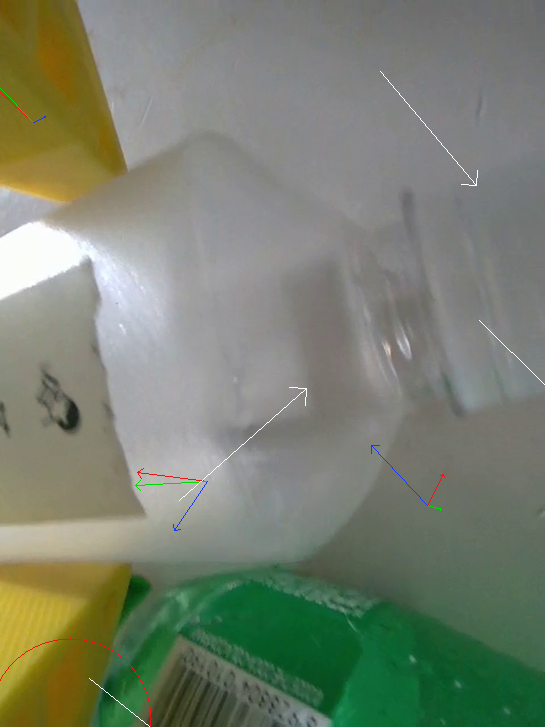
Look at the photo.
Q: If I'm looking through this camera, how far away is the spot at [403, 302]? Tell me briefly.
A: The spot at [403, 302] sits about 9.2 cm away.
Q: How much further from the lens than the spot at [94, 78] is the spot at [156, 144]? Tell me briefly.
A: Estimated 3.9 cm.
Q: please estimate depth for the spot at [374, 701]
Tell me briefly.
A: 6.5 cm from the camera.
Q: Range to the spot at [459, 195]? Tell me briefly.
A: I'd say 8.6 cm.
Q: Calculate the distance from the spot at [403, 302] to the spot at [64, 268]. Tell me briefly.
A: Approximately 6.6 cm.
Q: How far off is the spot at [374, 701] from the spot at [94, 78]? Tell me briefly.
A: About 10.9 cm apart.
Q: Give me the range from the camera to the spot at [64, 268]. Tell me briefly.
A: I'd estimate 7.8 cm.
